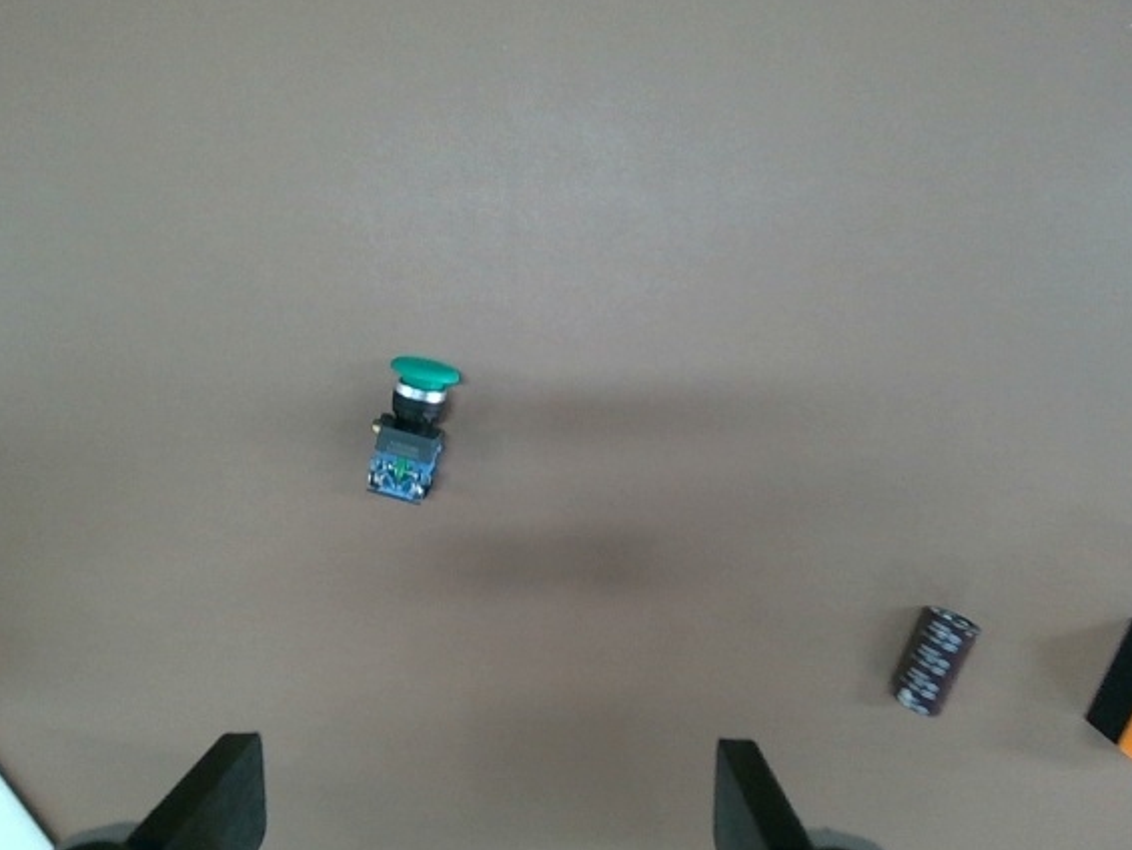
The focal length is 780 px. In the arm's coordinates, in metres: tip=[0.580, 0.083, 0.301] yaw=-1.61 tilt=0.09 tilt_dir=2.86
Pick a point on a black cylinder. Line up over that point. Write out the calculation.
Black cylinder: at (936, 658)
Going straight down, the gripper lands at: (535, 473)
Offset right in the picture ≈ 0.241 m
Offset up in the picture ≈ -0.112 m
Picture right, in the arm's axes = (cos(yaw), sin(yaw)) = (cos(-1.61), sin(-1.61)) = (-0.039, -0.999)
Picture up, in the arm's axes = (-sin(yaw), cos(yaw)) = (0.999, -0.039)
Move = offset right × picture right + offset up × picture up = 0.241 × (-0.039, -0.999) + (-0.112) × (0.999, -0.039) = (-0.121, -0.236) m
Goal = tip + move = (0.580, 0.083) + (-0.121, -0.236) = (0.459, -0.153) m
Distance to move = √((-0.121)² + (-0.236)²) = 0.265 m
Lined up before moving (within 0.02 m)? 0.265 ≥ 0.02, so no
